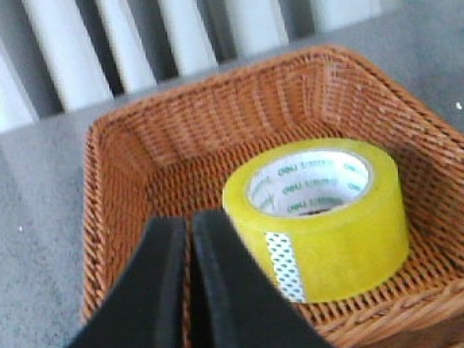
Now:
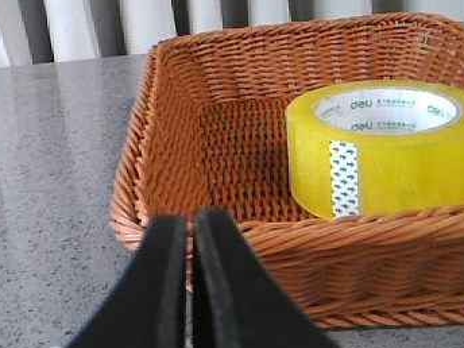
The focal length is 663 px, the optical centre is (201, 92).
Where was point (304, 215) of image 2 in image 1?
hidden
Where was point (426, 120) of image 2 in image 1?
[345, 177]
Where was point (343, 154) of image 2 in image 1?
[278, 243]
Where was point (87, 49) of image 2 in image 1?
[22, 115]
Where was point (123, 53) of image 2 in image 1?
[59, 108]
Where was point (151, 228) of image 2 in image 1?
on the gripper
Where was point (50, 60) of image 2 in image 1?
out of view
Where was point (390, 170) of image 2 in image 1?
[321, 252]
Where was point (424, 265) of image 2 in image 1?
out of view
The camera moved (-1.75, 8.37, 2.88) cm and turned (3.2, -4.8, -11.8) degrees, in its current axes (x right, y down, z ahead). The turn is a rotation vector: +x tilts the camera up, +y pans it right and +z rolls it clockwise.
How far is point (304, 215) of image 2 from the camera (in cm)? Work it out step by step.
Match in image 1: hidden, so can't triangulate
Estimated depth ≈ 37.0 cm
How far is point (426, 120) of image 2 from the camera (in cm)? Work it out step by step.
Match in image 1: (345, 177)
Lens distortion: small
Corrected for the turn = (345, 177) rotated by (-3.2, 4.8, 11.8) degrees = (381, 251)
Parallax in y = 251 - 120 = 131 px
Pixels from centre = 251 - 92 = 159 px
Depth = (focal length · move down - pixels from centre · move ahead) / parallax = (663 · 8.37 - 159 · 2.88) / 131 = (5549.31 - 457.92) / 131 = 5091.39 / 131 = 38.9 cm
